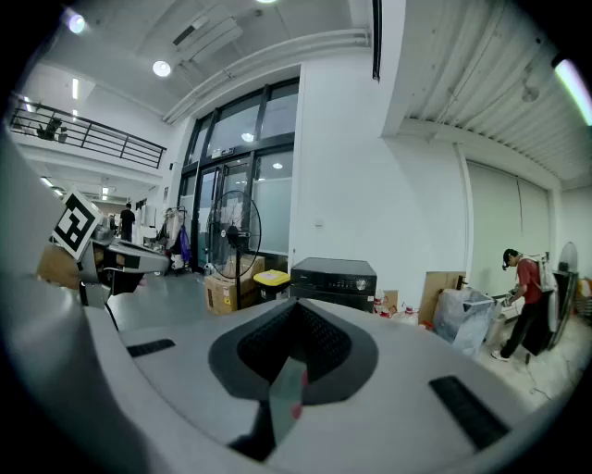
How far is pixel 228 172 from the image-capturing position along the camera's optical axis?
278.0 centimetres

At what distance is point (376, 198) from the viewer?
1475mm

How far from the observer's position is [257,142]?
2406 millimetres

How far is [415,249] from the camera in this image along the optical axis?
1.315 metres

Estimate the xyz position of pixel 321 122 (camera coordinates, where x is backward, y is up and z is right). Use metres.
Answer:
(-1.708, 1.576, 0.334)

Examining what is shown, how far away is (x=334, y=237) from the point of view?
64.43 inches

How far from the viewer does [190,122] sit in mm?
3301

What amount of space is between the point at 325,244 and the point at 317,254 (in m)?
0.147

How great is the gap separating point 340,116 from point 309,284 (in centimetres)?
218.5

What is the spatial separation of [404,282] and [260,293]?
1.742 meters

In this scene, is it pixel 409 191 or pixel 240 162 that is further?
pixel 240 162

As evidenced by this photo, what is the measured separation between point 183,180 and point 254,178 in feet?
9.634

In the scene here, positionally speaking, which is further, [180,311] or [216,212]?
[216,212]

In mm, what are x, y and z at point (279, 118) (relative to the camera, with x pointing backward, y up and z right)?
(-2412, 2323, -380)

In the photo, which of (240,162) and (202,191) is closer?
(240,162)

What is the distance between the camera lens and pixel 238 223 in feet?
8.379

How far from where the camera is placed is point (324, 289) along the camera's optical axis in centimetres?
90.2

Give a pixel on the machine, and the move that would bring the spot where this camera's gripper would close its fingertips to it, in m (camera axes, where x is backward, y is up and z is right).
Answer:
(333, 280), offset (-0.776, -0.273, 0.240)
